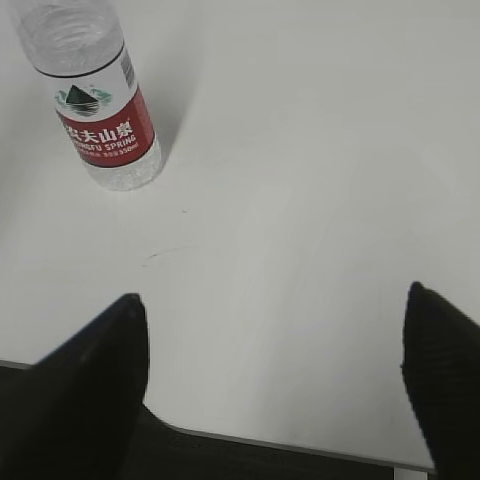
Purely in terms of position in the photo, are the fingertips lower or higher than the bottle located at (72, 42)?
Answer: lower
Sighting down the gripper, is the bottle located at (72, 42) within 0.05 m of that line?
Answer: no
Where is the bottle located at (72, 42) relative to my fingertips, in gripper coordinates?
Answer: left by 0.122 m / up by 0.047 m / forward by 0.232 m
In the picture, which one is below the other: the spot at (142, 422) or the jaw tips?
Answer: the spot at (142, 422)
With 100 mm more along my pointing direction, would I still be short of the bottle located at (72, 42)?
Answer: yes
